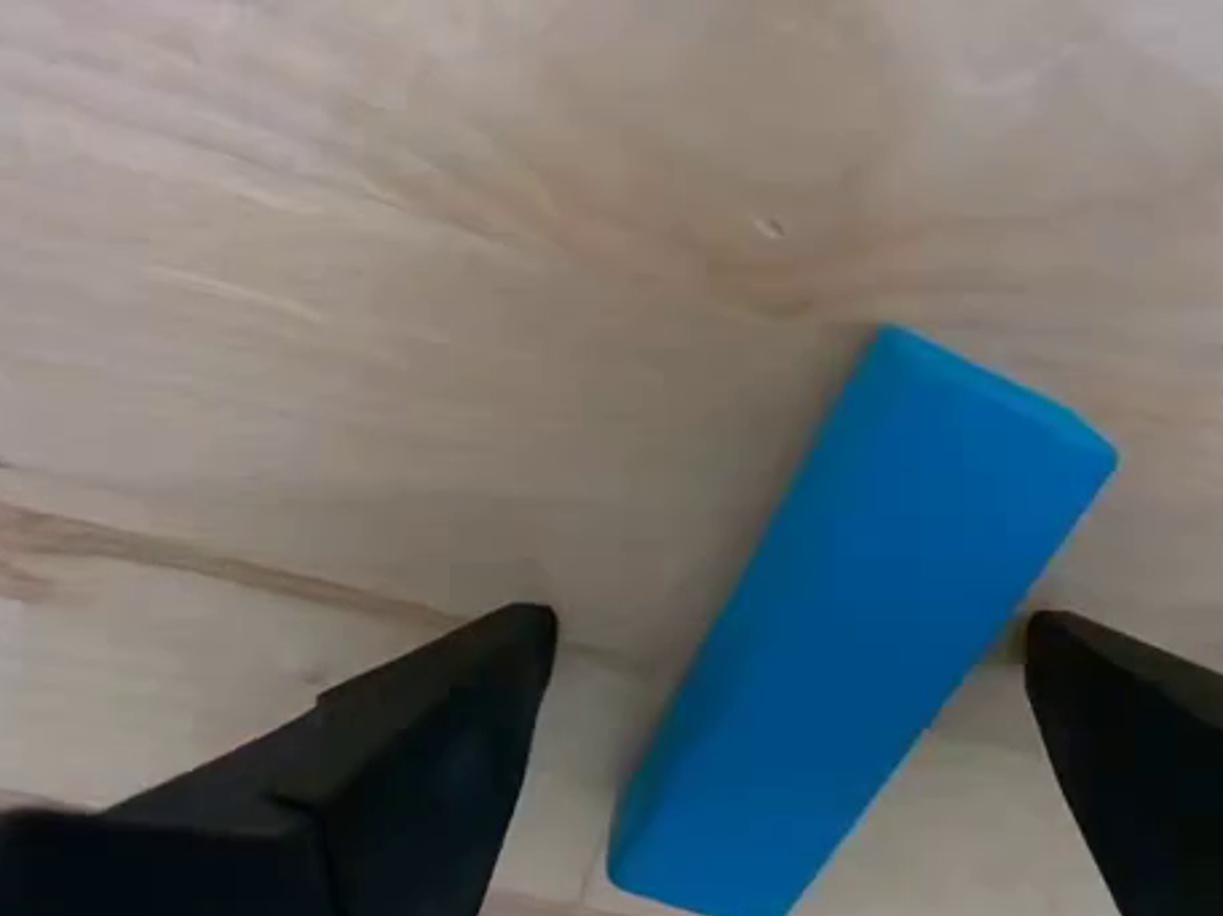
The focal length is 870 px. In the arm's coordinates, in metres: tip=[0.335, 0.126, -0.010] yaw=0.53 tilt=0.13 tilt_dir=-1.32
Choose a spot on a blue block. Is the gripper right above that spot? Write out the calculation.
Blue block: pixel (868, 617)
Going straight down, the gripper lands at: (795, 635)
Error right in the image ~ 0.006 m
Error up in the image ~ 0.014 m
Image right, in the arm's axes = (cos(yaw), sin(yaw)) = (cos(0.53), sin(0.53)) = (0.863, 0.506)
Image up, in the arm's axes = (-sin(yaw), cos(yaw)) = (-0.506, 0.863)
Move = error right * image right + error up * image up = 0.006 * (0.863, 0.506) + 0.014 * (-0.506, 0.863) = (-0.002, 0.015) m
Target = tip + move = (0.335, 0.126) + (-0.002, 0.015) = (0.333, 0.141) m
Distance to move = sqrt((-0.002)**2 + 0.015**2) = 0.015 m
Lined up (within 0.02 m)? 0.015 < 0.02, so yes
